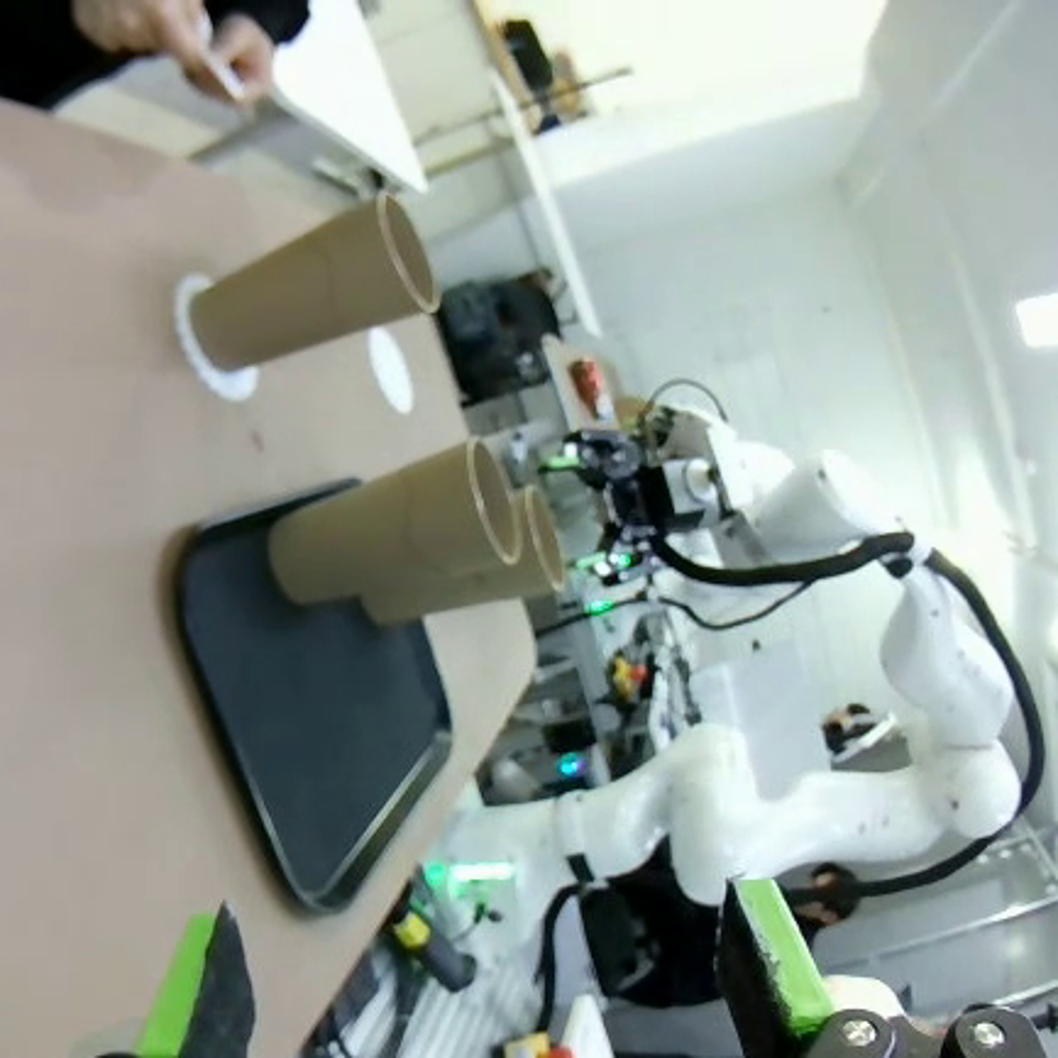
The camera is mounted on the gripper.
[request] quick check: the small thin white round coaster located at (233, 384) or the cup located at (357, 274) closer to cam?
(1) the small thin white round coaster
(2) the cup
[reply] 2
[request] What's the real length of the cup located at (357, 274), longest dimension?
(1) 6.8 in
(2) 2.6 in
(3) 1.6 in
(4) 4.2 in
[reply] 1
